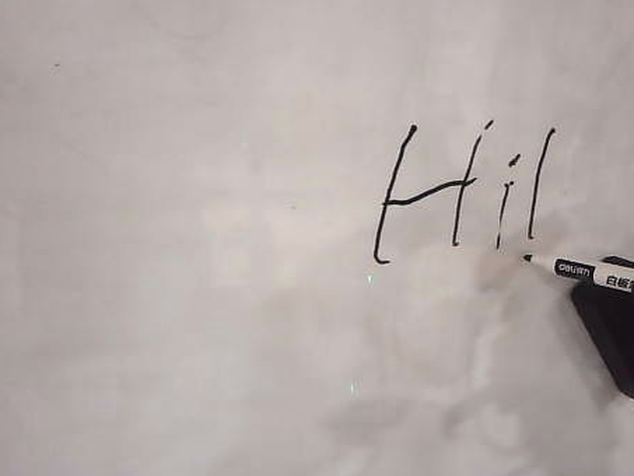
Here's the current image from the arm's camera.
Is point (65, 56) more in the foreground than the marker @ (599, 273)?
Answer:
yes
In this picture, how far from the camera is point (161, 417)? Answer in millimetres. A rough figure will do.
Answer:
about 371 mm
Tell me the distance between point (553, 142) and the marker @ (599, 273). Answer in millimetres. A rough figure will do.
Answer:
about 99 mm
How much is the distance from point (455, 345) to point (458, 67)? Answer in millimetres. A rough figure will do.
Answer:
about 187 mm
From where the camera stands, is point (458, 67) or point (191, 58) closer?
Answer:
point (191, 58)
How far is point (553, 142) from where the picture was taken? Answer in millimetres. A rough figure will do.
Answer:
about 435 mm
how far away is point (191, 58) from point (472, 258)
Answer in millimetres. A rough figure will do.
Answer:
about 222 mm
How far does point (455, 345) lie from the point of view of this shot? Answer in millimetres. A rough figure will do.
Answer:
about 441 mm
